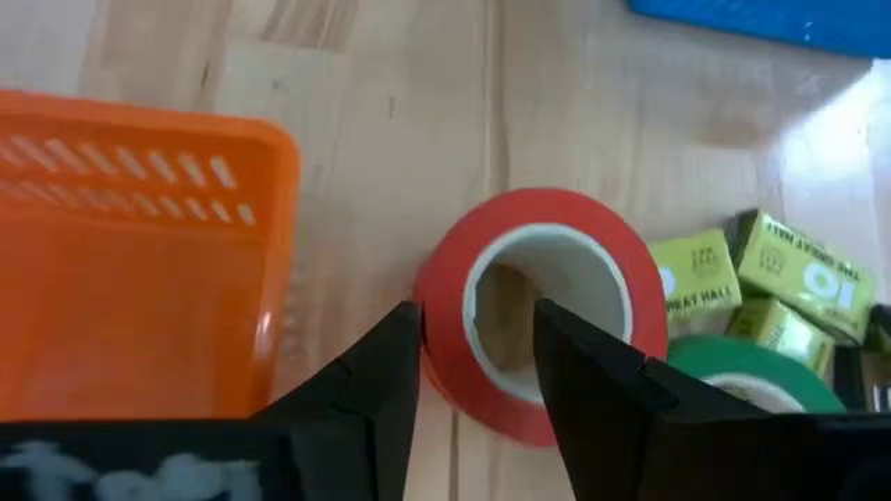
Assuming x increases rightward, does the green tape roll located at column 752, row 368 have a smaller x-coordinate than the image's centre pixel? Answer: No.
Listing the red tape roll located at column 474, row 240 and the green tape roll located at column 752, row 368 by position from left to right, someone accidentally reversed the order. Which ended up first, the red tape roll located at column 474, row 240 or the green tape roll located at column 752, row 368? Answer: The green tape roll.
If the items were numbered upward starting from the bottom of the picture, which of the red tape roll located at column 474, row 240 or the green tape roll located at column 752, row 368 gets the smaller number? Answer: The green tape roll.
